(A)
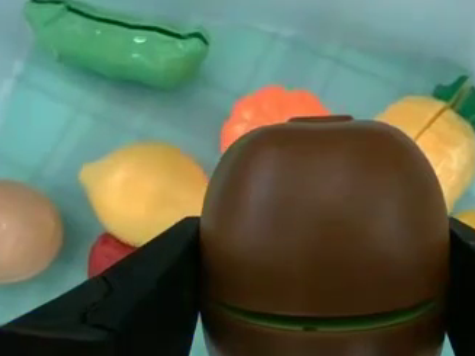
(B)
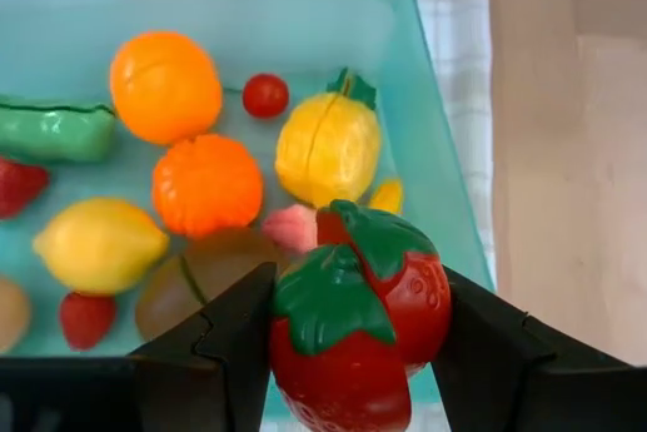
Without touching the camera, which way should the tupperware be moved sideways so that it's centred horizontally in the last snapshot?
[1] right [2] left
1
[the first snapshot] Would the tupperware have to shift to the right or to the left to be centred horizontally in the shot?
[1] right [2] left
2
